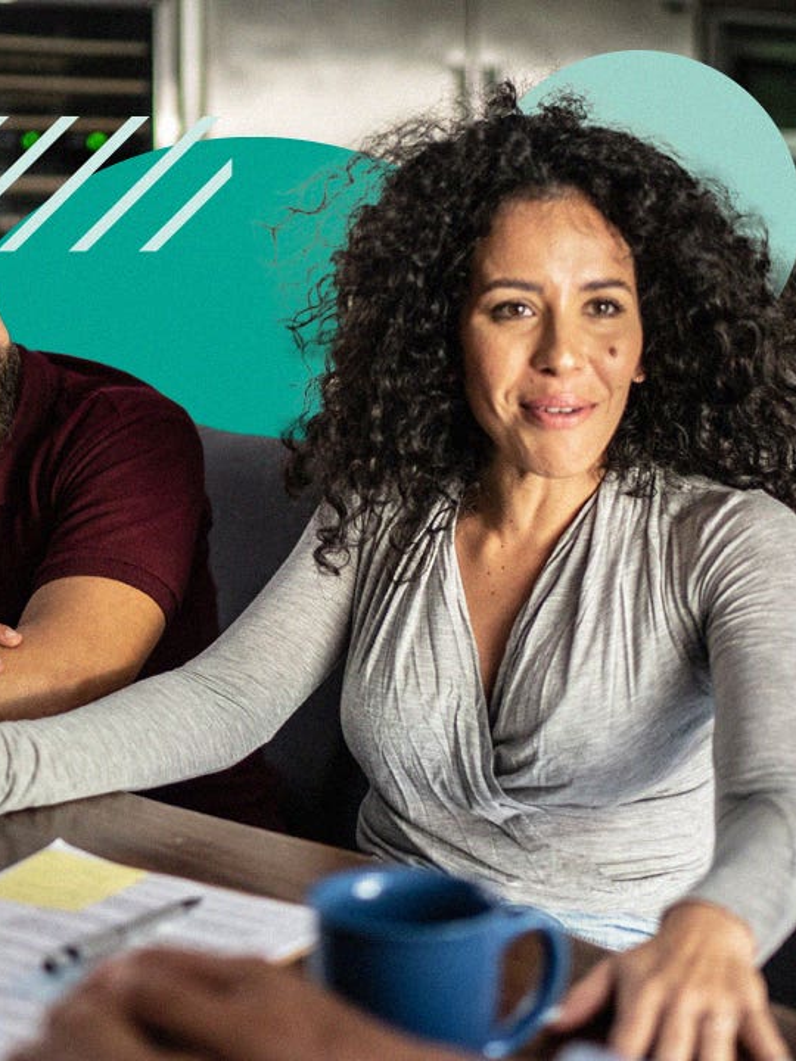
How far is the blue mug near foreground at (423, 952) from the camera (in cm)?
72.5
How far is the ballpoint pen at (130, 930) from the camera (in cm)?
91.5
